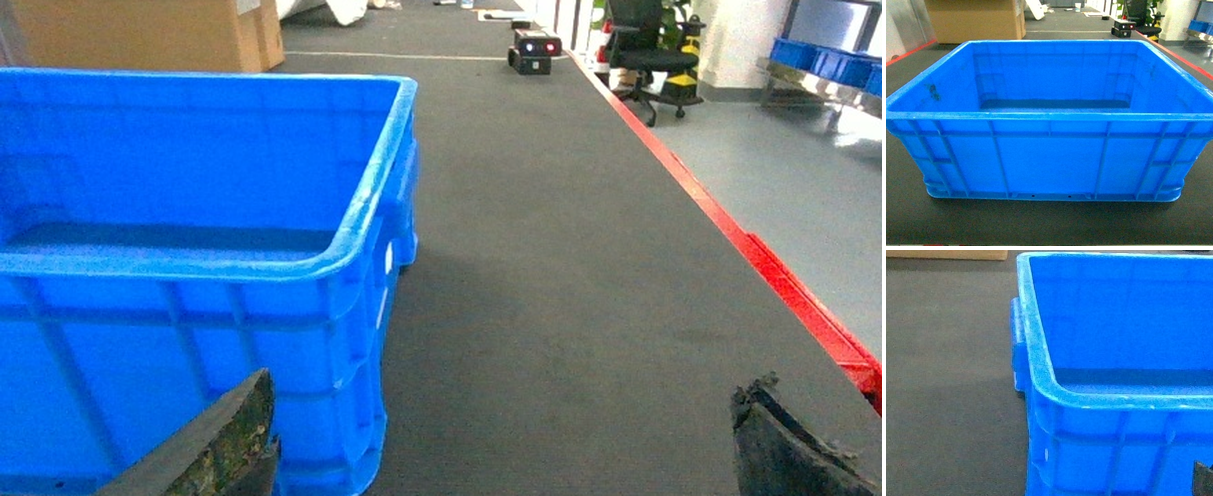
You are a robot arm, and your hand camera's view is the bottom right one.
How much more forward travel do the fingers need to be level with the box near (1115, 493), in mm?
122

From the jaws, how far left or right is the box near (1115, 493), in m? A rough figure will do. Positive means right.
0.07

